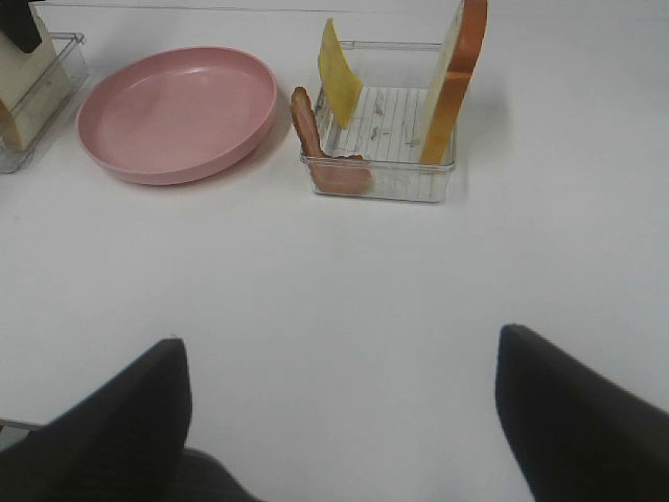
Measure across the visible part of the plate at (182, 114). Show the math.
Physical span: about 19.8 cm
Edge pixels: (79, 138), (276, 94)
Span in the image = sqrt((276 - 79)^2 + (138 - 94)^2) = 202 px
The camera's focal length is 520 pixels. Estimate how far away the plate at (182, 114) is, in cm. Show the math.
Depth = focal length * physical span / span in the image = 520 * 19.8 / 202 = 51.0 cm
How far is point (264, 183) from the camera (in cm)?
49.8
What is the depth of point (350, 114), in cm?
55.2
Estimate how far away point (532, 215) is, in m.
0.451
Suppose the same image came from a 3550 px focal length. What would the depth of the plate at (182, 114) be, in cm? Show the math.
Depth = focal length * physical span / span in the image = 3550 * 19.8 / 202 = 348.0 cm
